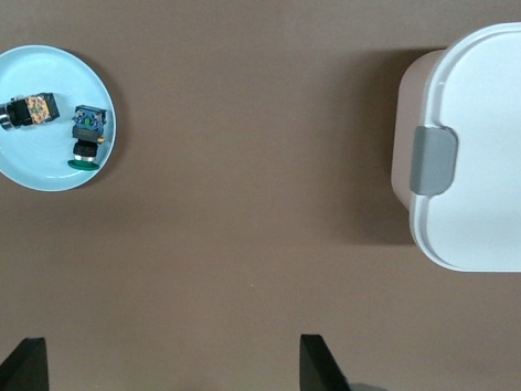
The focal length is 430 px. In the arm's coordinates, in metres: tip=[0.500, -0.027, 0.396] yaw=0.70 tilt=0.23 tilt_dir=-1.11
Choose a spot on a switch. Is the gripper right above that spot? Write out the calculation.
Switch: at (29, 113)
Spot straight below the gripper: (212, 134)
Gap right in the image ≈ -0.221 m
Gap up in the image ≈ 0.034 m
Image right, in the arm's axes = (cos(yaw), sin(yaw)) = (cos(0.70), sin(0.70)) = (0.765, 0.644)
Image up, in the arm's axes = (-sin(yaw), cos(yaw)) = (-0.644, 0.765)
Move = gap right × image right + gap up × image up = -0.221 × (0.765, 0.644) + 0.034 × (-0.644, 0.765) = (-0.191, -0.116) m
Goal = tip + move = (0.500, -0.027) + (-0.191, -0.116) = (0.309, -0.143) m
Length of the move = √((-0.191)² + (-0.116)²) = 0.223 m
Lined up (within 0.02 m)? 0.223 ≥ 0.02, so no
